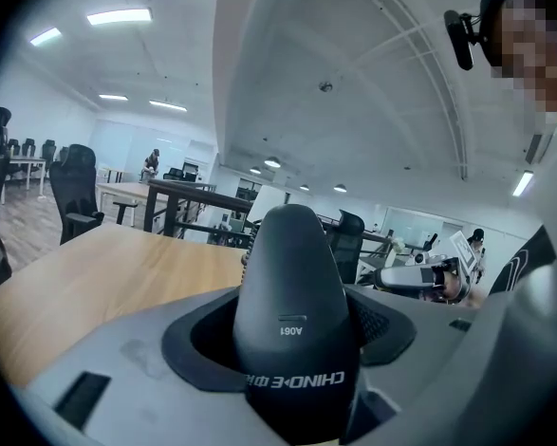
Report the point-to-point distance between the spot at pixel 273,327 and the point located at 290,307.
1.5 centimetres.
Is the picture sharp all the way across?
No, it looks somewhat soft and hazy, with fisheye distortion and dark corners.
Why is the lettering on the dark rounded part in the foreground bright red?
The lettering on that dark part is actually white or pale grey, not red.
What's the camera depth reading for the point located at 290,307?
8.0 centimetres.
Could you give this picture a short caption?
A wide-angle view from a gripper beside a wooden table in a bright open office with chairs and people in the background.
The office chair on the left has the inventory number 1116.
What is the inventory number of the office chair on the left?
It is 1116.
